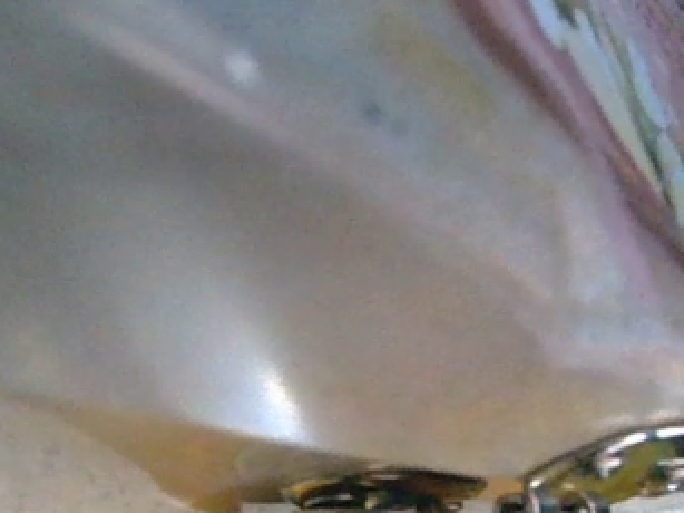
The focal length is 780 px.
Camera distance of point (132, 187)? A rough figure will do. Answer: 4 centimetres
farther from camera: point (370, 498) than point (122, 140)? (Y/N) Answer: Y
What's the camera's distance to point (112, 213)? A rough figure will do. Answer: 5 centimetres
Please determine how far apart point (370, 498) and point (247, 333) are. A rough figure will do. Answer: 3 centimetres
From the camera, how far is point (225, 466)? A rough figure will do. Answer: 7 centimetres
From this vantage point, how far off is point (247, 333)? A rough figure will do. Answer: 5 centimetres
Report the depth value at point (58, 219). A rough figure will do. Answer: 4 centimetres
